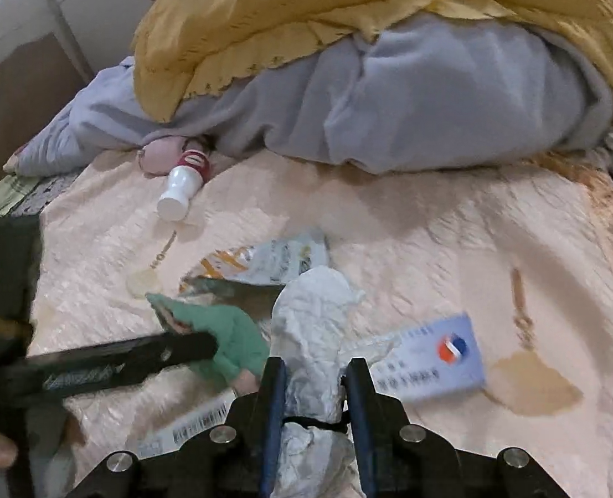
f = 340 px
How far off is the crumpled white paper wad at <314, 327> from whoever took this picture (mm)? 112
How far off is the spot at pixel <79, 75> from whoever took this picture (mm)? 1495
How far off is the pink bedspread at <444, 250> from whoever took this picture (mm)? 248
